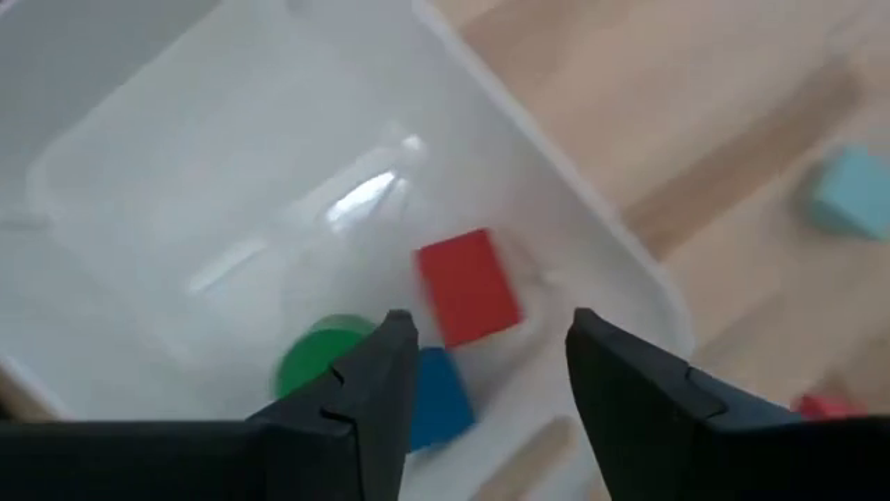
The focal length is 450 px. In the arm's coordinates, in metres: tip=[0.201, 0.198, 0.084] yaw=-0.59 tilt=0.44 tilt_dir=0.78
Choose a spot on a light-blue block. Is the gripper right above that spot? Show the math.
Light-blue block: at (851, 194)
Where the gripper would land: (463, 321)
Gap right in the image: about 0.171 m
Gap up in the image: about 0.052 m
Image right, in the arm's axes = (cos(yaw), sin(yaw)) = (cos(-0.59), sin(-0.59)) = (0.831, -0.556)
Image up, in the arm's axes = (-sin(yaw), cos(yaw)) = (0.556, 0.831)
Move = gap right * image right + gap up * image up = 0.171 * (0.831, -0.556) + 0.052 * (0.556, 0.831) = (0.171, -0.052) m
New position = tip + move = (0.201, 0.198) + (0.171, -0.052) = (0.372, 0.146) m
Length of the move = sqrt(0.171^2 + (-0.052)^2) = 0.179 m
Lined up (within 0.02 m)? 0.179 >= 0.02, so no
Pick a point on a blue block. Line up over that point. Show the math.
Blue block: at (442, 419)
Where the gripper would land: (463, 321)
Gap right in the image: about -0.008 m
Gap up in the image: about -0.037 m
Image right, in the arm's axes = (cos(yaw), sin(yaw)) = (cos(-0.59), sin(-0.59)) = (0.831, -0.556)
Image up, in the arm's axes = (-sin(yaw), cos(yaw)) = (0.556, 0.831)
Move = gap right * image right + gap up * image up = -0.008 * (0.831, -0.556) + (-0.037) * (0.556, 0.831) = (-0.027, -0.026) m
New position = tip + move = (0.201, 0.198) + (-0.027, -0.026) = (0.174, 0.172) m
Length of the move = sqrt((-0.027)^2 + (-0.026)^2) = 0.037 m
Lined up before the move (within 0.02 m)? 0.037 >= 0.02, so no
